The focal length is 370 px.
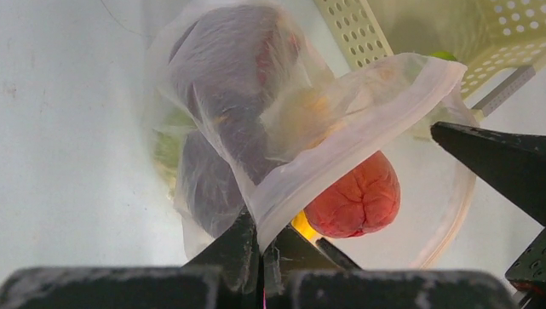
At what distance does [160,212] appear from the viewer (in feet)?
1.135

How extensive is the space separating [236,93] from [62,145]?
0.668 ft

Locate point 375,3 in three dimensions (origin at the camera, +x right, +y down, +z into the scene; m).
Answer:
(0.111, -0.164, 0.398)

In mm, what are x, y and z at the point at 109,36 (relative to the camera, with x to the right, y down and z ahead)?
(-142, -103, 315)

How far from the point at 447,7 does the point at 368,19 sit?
7.07 inches

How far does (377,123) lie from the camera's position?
0.133 m

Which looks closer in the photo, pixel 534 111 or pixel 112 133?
pixel 112 133

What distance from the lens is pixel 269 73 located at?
0.200 m

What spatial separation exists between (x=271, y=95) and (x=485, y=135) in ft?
0.358

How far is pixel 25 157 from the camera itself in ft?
0.992

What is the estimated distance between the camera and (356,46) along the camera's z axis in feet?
1.183

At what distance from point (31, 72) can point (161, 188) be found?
14.5cm

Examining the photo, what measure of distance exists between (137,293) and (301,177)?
0.087 meters

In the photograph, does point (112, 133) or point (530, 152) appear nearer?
point (530, 152)

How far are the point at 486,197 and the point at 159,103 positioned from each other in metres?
0.433

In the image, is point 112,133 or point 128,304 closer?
point 128,304

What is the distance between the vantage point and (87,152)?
0.318 metres

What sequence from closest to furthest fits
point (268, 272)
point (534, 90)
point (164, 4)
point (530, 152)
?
point (268, 272) → point (530, 152) → point (164, 4) → point (534, 90)

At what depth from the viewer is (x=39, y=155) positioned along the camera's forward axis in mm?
306

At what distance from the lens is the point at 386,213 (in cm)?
22.0

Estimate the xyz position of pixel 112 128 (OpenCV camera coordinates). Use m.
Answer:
(-0.143, -0.023, 0.324)

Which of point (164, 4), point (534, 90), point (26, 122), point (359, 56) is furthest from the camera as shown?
point (534, 90)

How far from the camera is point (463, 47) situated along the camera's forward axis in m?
0.447
